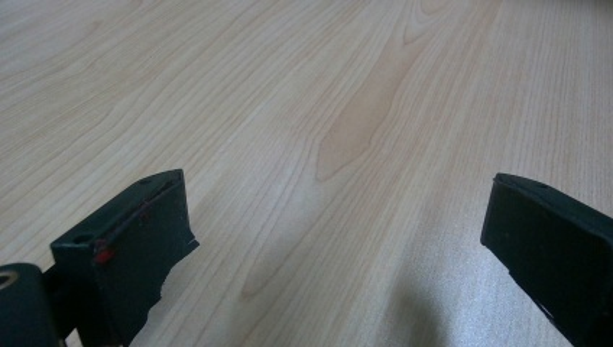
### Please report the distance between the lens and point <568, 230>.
Point <568, 230> sits about 0.065 m away.

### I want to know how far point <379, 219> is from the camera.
0.133 m or so.

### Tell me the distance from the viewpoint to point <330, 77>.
Point <330, 77> sits about 0.193 m away.

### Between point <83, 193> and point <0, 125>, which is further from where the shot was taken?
That's point <0, 125>.

